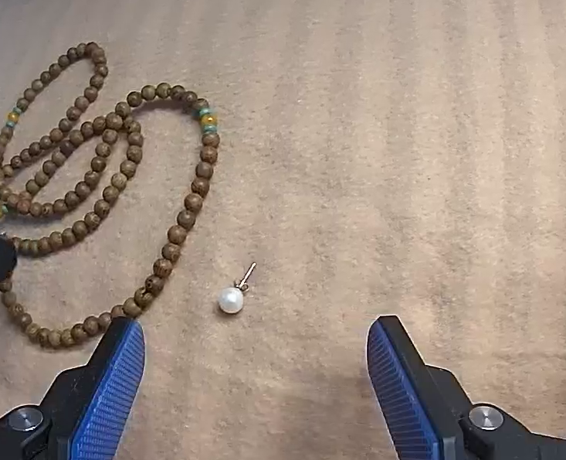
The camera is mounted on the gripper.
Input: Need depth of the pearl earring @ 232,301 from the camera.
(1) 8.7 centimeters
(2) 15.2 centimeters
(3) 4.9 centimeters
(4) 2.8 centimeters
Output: 2
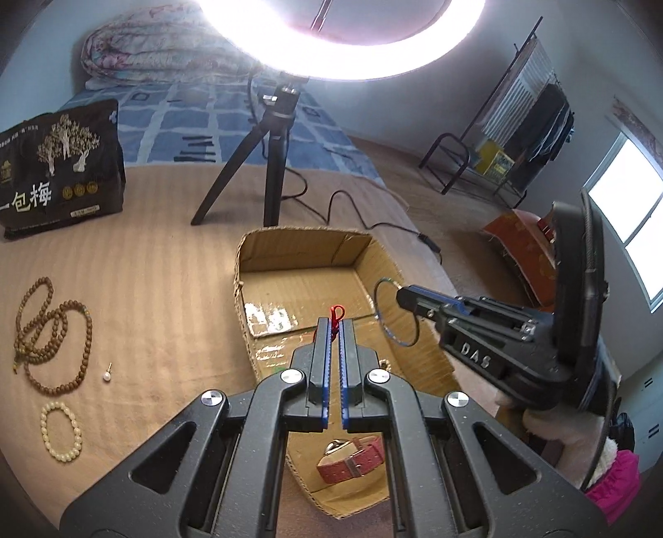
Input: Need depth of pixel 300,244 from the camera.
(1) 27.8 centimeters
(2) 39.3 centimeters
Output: 1
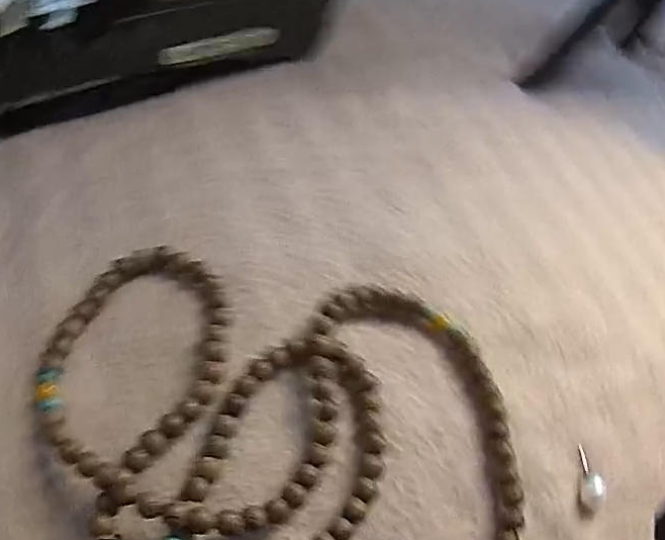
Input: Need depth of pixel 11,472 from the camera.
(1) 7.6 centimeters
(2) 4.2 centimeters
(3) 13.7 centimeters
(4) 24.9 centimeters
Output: 3
